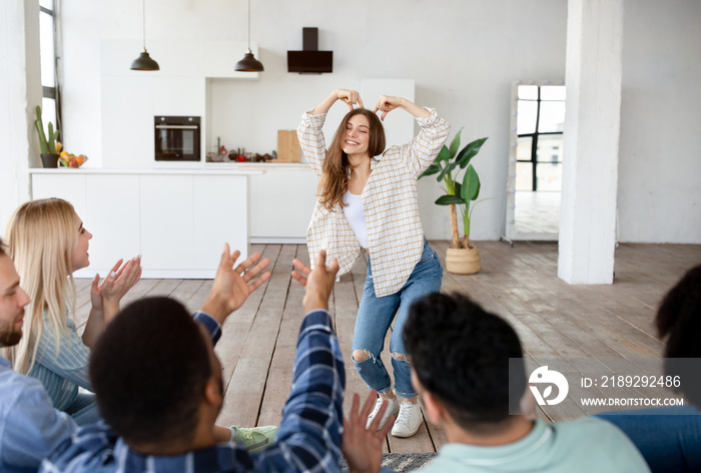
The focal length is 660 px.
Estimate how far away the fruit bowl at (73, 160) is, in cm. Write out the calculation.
Endpoints: (59, 154), (87, 159)
Real span ≈ 25.6 cm
Span in pixels = √((87 - 59)² + (159 - 154)²) = 28 px
Distance from the camera = focal length · real span / span in pixels = 660 · 25.6 / 28 = 603.4 cm
